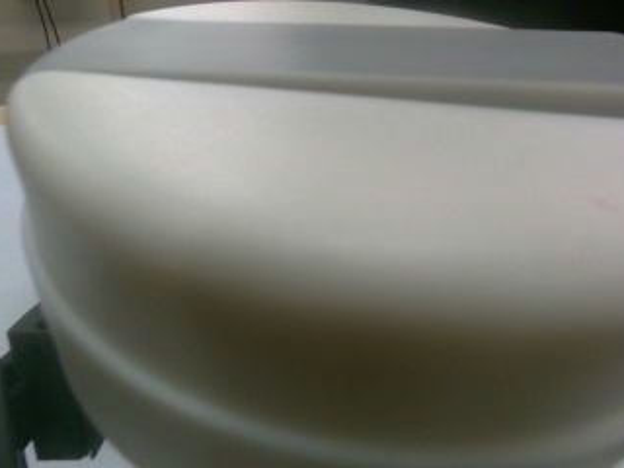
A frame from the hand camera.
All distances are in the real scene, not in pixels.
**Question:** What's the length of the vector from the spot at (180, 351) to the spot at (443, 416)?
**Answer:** 2.8 cm

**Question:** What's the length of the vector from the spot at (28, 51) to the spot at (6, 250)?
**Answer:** 122.1 cm

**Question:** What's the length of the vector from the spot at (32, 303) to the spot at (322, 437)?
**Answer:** 16.4 cm

